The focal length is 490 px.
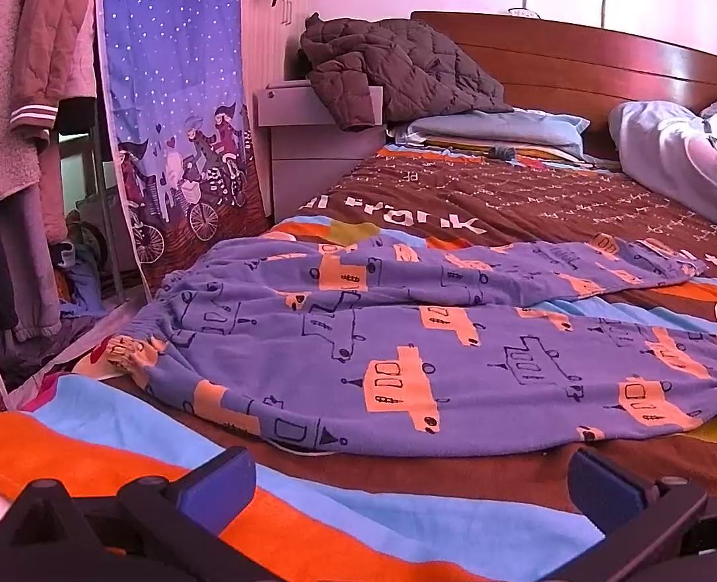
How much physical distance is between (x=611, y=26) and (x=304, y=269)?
2.00m

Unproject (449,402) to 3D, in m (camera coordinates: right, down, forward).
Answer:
(0.053, 0.065, 0.278)

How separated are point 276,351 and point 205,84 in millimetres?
985

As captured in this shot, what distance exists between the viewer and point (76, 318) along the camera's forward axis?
2.987 ft

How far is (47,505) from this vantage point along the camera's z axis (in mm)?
75

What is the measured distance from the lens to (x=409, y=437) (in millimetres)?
244

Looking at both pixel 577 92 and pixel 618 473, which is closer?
pixel 618 473

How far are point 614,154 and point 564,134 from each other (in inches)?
11.80

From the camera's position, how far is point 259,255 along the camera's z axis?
451 mm

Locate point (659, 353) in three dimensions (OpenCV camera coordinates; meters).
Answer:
(0.245, 0.048, 0.345)

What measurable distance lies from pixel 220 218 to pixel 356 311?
88.6cm

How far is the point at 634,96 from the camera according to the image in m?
1.66

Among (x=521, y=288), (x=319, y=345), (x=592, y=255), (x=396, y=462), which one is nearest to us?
(x=396, y=462)

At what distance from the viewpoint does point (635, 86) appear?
1654mm

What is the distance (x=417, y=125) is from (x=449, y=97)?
0.15m

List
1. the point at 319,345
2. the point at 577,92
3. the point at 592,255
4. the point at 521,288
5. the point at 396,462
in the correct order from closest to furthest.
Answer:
the point at 396,462
the point at 319,345
the point at 521,288
the point at 592,255
the point at 577,92

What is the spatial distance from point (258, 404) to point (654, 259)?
1.855ft

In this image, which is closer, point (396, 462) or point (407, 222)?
point (396, 462)

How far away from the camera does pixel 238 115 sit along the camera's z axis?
1.19 m

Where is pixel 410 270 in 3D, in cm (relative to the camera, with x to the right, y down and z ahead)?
(4.4, -1.8, 42.0)

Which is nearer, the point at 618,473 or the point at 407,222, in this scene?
the point at 618,473

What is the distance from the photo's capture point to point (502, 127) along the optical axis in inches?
59.43

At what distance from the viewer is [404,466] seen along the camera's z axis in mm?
230
